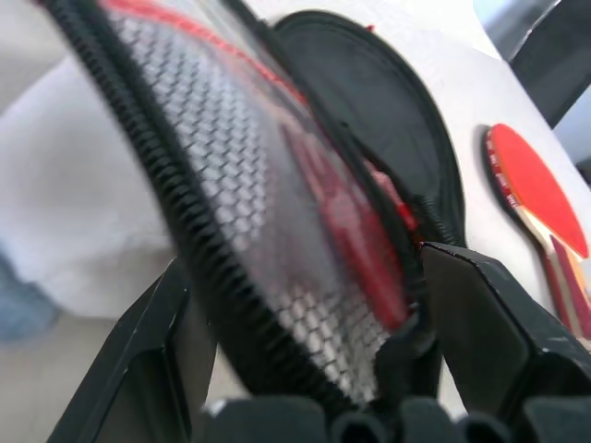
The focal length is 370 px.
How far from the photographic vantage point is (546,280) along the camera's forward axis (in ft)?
1.11

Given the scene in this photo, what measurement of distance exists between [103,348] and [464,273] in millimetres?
72

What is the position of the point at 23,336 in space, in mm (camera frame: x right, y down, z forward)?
(-88, 37, 116)

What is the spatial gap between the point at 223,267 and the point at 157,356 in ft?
0.07

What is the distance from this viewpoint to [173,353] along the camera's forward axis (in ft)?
0.21

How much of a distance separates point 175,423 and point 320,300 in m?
0.04

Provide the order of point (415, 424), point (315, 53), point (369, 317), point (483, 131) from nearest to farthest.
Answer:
point (415, 424) → point (369, 317) → point (315, 53) → point (483, 131)

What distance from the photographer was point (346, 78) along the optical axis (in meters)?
0.30

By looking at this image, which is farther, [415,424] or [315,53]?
[315,53]

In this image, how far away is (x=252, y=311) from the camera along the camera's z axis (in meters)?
0.07

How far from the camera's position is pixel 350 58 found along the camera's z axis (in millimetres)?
313

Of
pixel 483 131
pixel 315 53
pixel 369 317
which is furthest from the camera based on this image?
pixel 483 131

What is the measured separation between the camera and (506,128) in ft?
1.44

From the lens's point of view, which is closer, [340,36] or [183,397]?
[183,397]

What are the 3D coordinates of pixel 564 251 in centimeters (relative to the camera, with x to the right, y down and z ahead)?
(25.4, 2.7, 33.8)

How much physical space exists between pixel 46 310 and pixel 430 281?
0.12 meters

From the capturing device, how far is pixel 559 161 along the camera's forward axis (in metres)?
0.56

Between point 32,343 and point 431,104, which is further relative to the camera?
point 431,104

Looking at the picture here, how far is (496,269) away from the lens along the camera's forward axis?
0.249 ft

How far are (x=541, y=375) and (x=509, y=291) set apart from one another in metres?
0.01

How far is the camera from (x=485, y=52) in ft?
2.12

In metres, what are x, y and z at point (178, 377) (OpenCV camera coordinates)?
(-0.022, 0.029, 0.067)

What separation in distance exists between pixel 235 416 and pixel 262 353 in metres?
0.02
